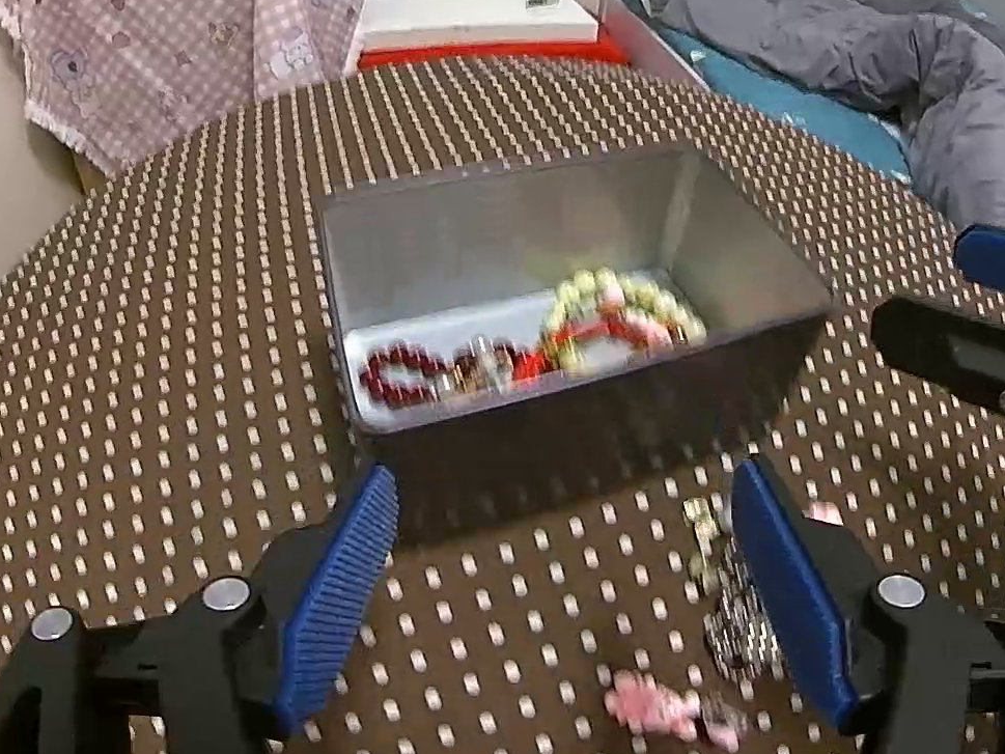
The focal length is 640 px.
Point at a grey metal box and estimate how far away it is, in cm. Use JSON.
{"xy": [758, 246], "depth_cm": 21.2}
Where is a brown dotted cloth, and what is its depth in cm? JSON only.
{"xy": [146, 391], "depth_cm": 20.7}
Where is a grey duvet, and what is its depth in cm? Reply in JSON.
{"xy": [924, 80], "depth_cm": 98.4}
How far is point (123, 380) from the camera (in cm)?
20.8
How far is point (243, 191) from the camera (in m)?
0.302
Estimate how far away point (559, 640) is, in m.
0.165
